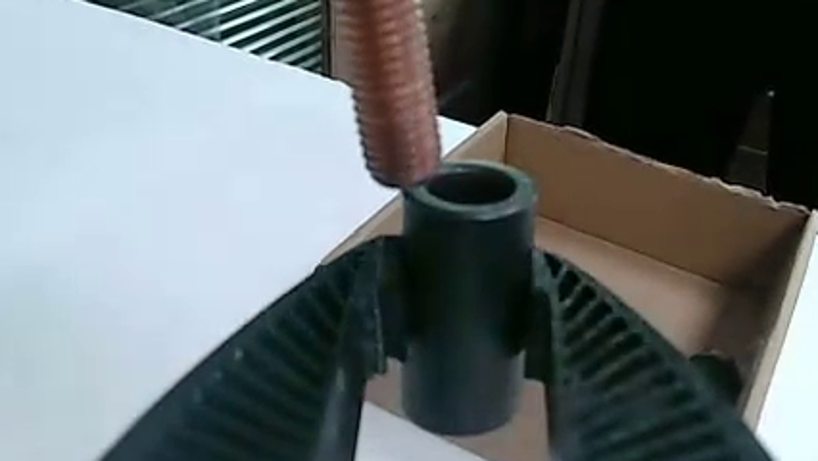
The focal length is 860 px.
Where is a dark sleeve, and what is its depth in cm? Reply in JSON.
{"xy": [469, 335], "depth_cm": 12.7}
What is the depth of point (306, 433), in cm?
9.2
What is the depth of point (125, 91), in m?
0.516
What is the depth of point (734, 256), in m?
0.400
